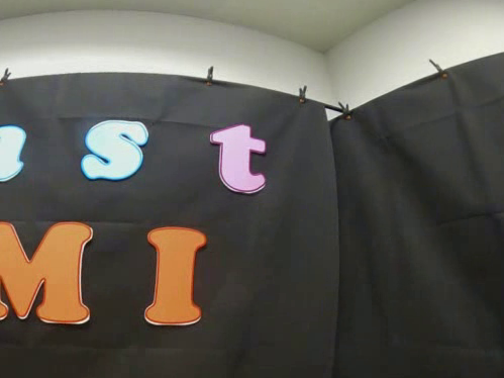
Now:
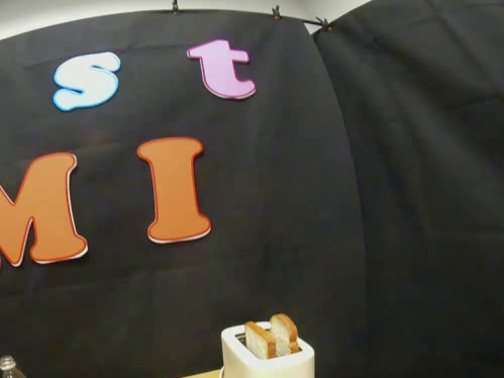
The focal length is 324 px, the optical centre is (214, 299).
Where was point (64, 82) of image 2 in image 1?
[93, 147]
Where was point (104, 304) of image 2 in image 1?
[95, 367]
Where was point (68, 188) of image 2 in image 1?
[80, 258]
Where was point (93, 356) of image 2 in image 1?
out of view
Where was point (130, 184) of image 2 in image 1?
[136, 265]
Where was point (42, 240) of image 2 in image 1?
[50, 301]
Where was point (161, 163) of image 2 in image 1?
[167, 251]
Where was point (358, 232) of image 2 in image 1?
[332, 328]
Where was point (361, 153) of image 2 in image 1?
[348, 256]
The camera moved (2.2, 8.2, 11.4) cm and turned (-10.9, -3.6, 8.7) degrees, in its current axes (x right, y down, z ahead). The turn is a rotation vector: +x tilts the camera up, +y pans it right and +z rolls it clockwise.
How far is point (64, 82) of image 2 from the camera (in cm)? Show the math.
Same point in image 1: (93, 147)
Lens distortion: too large to triangulate
Depth ≈ 62.9 cm
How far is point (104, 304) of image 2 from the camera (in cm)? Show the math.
Same point in image 1: (95, 367)
Lens distortion: too large to triangulate
Depth ≈ 80.3 cm
